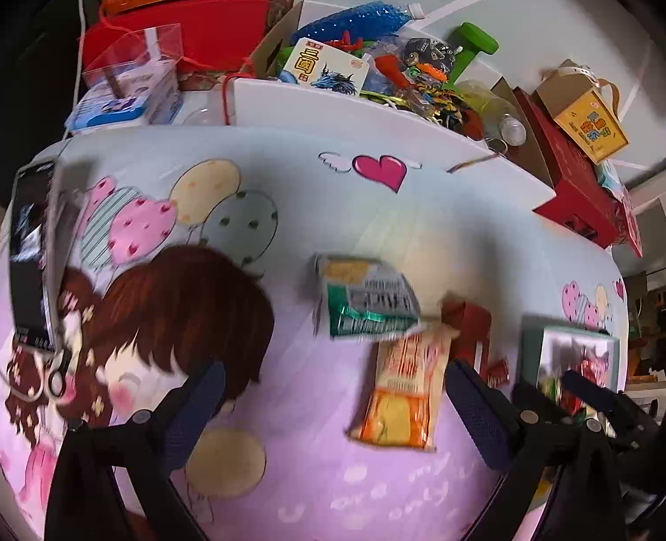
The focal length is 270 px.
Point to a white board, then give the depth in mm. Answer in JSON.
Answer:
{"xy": [334, 110], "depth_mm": 218}

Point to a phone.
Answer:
[28,255]

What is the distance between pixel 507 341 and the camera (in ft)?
0.731

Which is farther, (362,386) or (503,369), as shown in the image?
(503,369)

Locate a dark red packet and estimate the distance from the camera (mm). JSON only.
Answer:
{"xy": [470, 333], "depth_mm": 189}

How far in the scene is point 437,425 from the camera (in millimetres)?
185

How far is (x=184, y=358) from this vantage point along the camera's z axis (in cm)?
15.7

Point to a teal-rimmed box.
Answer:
(571, 330)

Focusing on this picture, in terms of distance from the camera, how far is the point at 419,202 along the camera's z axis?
0.779 feet

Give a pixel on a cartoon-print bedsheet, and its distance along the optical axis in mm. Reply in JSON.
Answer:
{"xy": [334, 211], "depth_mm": 212}

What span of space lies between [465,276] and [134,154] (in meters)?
0.334

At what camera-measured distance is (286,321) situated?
0.182 m

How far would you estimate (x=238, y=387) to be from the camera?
0.529 feet

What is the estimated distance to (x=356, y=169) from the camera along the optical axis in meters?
0.230

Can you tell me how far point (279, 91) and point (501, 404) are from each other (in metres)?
0.267

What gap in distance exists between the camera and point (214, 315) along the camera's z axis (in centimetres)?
17.0

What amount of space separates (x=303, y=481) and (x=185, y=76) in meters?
0.489

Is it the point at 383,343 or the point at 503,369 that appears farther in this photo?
the point at 503,369

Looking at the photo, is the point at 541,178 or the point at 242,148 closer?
the point at 242,148

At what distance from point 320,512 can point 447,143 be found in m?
0.353

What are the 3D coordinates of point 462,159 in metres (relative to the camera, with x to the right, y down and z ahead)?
(0.140, -0.122, 0.252)

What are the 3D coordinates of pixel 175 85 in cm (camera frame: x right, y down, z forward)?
(-21.2, -25.4, 25.4)
